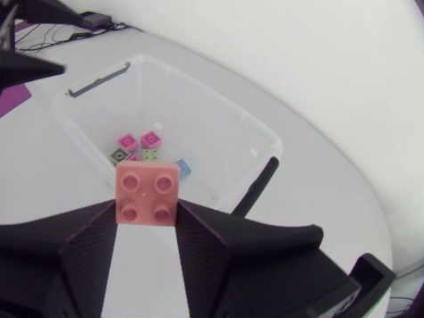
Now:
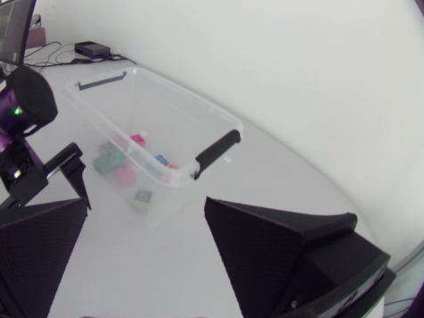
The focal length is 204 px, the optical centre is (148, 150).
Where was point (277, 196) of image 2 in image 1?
[305, 195]
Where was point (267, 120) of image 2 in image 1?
[295, 98]
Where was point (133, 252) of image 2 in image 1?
[155, 277]
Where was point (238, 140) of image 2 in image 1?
[277, 166]
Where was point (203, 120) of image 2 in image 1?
[232, 128]
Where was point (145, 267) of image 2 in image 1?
[167, 292]
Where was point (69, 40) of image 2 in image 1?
hidden
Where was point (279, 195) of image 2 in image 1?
[307, 194]
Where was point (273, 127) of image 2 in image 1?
[301, 106]
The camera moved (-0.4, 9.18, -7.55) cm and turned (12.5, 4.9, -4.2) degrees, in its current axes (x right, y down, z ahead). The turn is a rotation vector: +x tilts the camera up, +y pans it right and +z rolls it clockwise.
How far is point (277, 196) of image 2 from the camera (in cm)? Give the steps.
Same point in image 1: (305, 195)
Lens distortion: too large to triangulate
Estimated depth: about 42.7 cm
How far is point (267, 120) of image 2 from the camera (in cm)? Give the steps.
Same point in image 1: (295, 98)
Lens distortion: too large to triangulate
Estimated depth: about 62.9 cm
